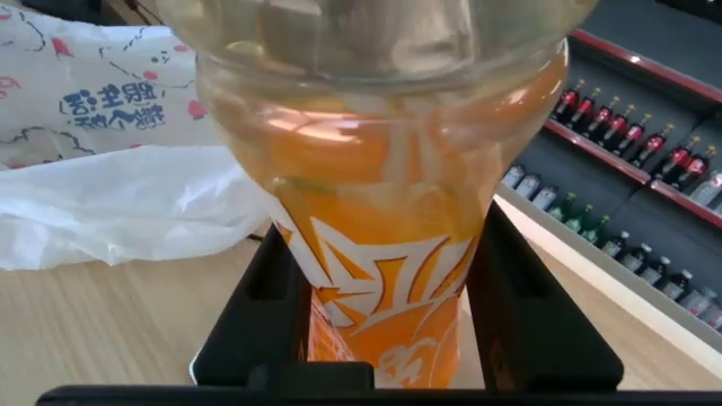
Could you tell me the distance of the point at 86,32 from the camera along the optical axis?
329 mm

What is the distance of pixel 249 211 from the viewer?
1.046ft

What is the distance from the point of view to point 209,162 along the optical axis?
274 mm

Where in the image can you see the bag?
(113, 169)

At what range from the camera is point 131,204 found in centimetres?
25.1

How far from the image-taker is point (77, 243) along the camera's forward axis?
253 millimetres

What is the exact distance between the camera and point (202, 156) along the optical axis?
0.882 ft

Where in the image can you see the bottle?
(384, 226)
